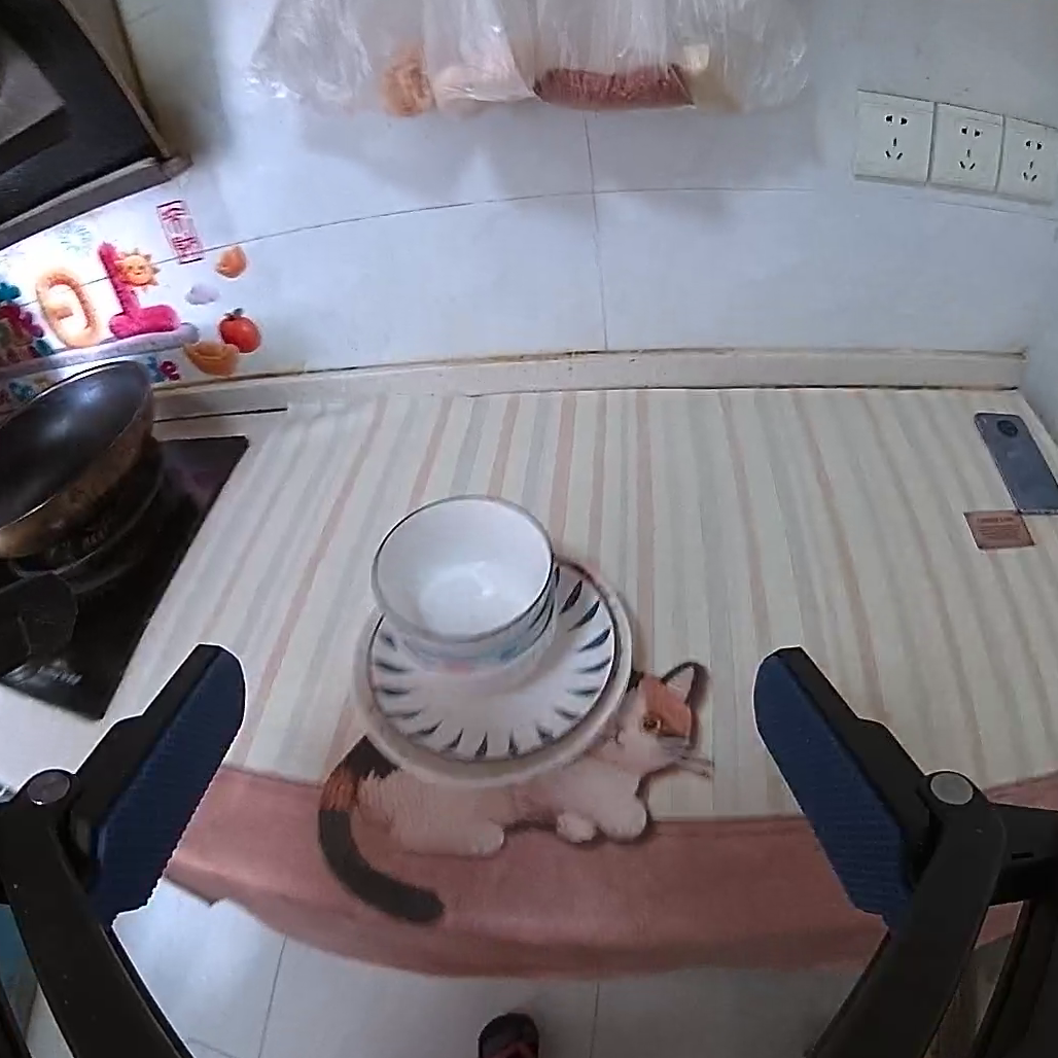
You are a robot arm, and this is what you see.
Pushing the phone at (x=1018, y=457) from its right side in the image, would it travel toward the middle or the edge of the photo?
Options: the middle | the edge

the middle

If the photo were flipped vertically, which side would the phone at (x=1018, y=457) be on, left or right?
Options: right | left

right

